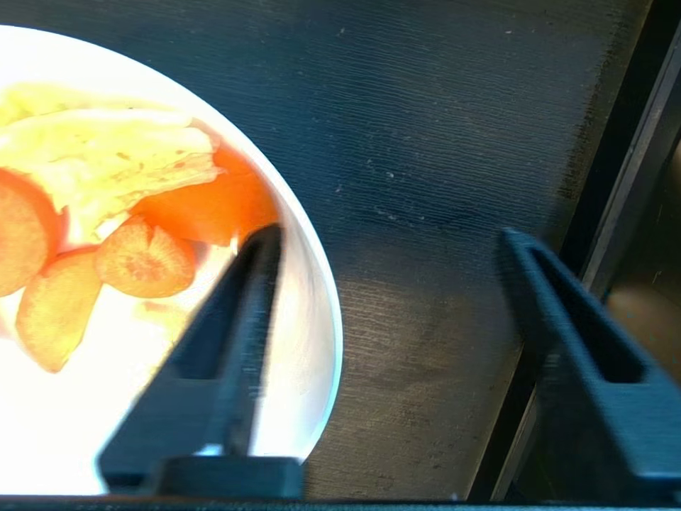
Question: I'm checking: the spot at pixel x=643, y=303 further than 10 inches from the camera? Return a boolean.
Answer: False

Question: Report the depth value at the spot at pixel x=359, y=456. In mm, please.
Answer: 155 millimeters.

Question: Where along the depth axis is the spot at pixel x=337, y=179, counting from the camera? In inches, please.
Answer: 4.9 inches.

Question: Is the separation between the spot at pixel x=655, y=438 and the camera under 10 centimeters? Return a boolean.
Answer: True

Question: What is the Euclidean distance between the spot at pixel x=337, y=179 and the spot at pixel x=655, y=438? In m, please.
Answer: 0.089 meters.

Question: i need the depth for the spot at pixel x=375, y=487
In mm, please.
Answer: 160 millimeters.

